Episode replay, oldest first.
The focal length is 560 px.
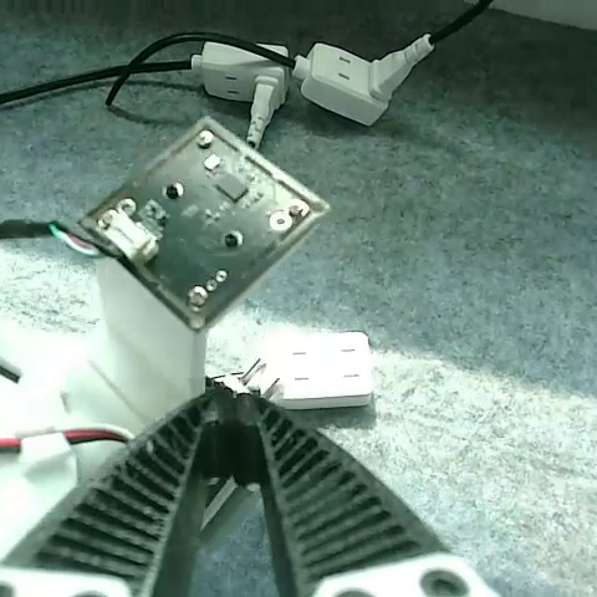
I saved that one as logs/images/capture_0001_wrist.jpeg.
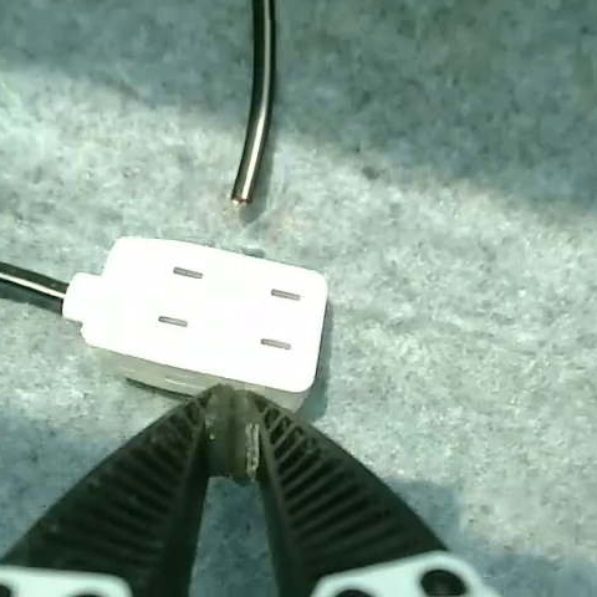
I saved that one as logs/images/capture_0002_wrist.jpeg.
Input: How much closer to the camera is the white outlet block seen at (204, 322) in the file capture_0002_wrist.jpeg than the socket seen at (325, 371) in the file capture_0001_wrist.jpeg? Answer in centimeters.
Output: 12
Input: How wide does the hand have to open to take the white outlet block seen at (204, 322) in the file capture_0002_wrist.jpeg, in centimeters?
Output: 4
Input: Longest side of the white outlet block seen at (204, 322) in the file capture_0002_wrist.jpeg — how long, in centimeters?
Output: 6
